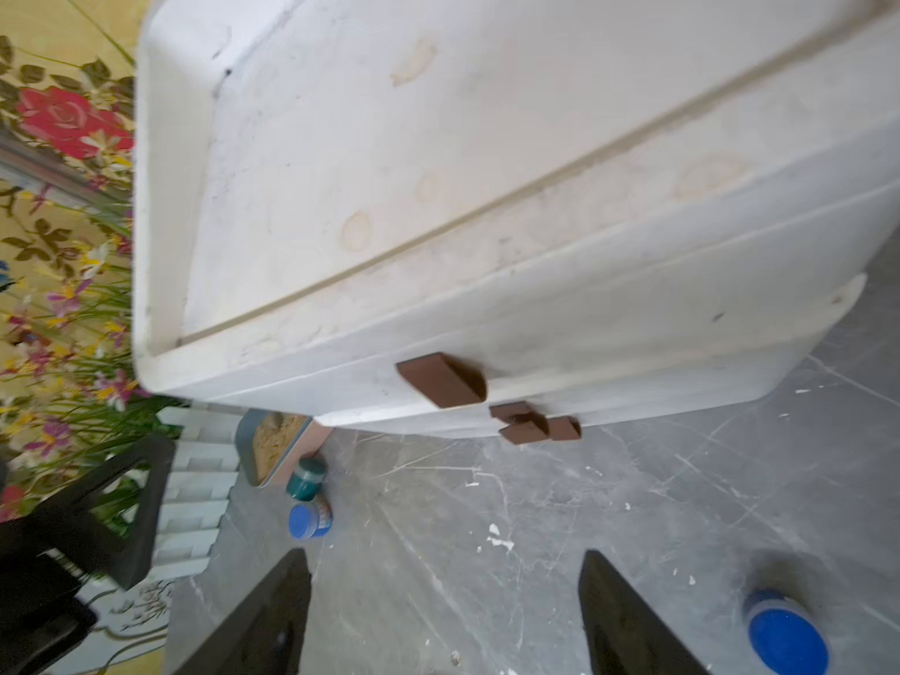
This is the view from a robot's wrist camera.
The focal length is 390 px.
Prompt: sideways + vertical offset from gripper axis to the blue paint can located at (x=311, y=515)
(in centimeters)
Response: Shift 12.9 centimeters left and 23.5 centimeters down.

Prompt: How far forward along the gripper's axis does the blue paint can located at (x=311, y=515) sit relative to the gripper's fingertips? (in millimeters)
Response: Roughly 223 millimeters.

